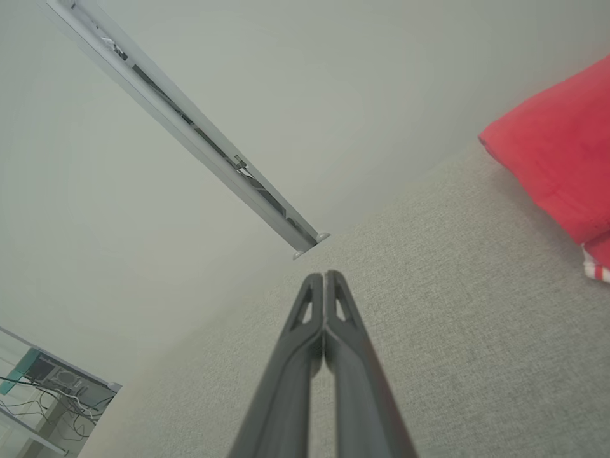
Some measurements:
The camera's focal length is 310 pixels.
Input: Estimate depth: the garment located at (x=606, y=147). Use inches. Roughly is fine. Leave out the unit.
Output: 7
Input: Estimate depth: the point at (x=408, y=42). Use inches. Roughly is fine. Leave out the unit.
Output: 22
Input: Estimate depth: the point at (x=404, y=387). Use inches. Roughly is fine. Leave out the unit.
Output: 7
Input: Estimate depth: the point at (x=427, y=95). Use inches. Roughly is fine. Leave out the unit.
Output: 23
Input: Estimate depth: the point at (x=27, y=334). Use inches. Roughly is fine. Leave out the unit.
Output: 42
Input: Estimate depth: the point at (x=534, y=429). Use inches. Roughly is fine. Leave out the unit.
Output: 5
